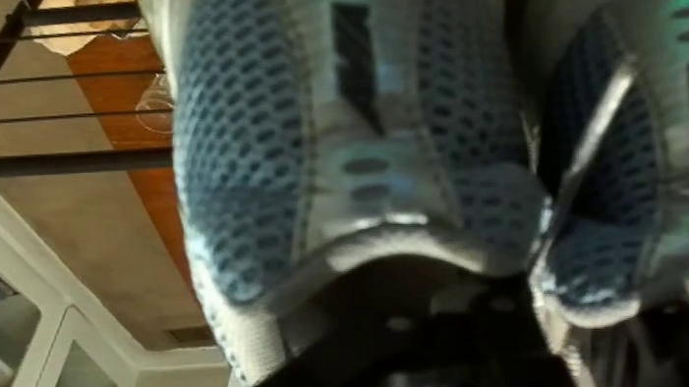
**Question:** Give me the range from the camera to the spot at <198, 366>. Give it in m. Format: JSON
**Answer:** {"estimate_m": 2.954}

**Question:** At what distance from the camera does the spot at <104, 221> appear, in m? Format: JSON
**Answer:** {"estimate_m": 2.303}

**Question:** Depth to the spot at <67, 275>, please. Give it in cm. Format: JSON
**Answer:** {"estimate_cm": 253.4}

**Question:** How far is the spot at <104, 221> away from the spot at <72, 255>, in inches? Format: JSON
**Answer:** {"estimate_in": 10.7}

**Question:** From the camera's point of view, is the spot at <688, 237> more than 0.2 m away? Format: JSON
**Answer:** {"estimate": false}

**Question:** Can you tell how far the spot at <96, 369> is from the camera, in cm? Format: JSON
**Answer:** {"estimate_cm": 264.0}

